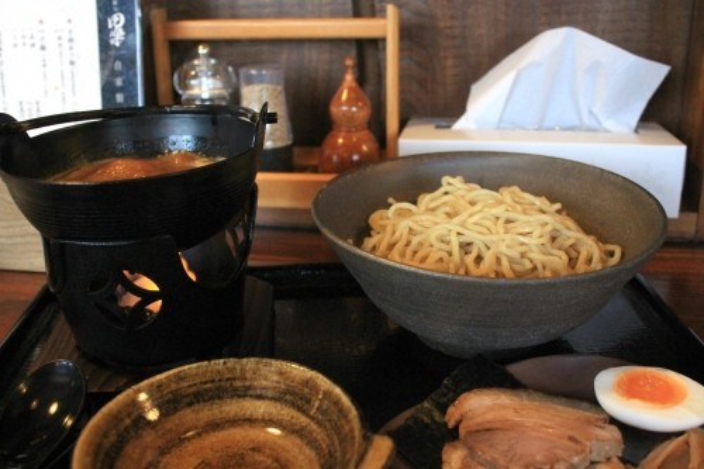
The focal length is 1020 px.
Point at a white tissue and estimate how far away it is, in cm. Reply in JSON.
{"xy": [565, 86], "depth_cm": 81.0}
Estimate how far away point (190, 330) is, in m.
0.622
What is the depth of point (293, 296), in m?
0.724
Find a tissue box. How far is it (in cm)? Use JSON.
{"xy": [585, 147], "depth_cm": 76.9}
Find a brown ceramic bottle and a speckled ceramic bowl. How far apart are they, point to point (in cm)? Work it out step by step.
Brown ceramic bottle: pixel (348, 127), depth ≈ 82.4 cm
Speckled ceramic bowl: pixel (490, 299), depth ≈ 57.2 cm
Difference in the image plane ≈ 14.7 cm
Depth difference = 82.4 − 57.2 = 25.2 cm
Total distance = √(difference in the image plane² + depth difference²) = √(14.7² + 25.2²) = 29.2 cm
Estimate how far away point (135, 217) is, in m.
0.574
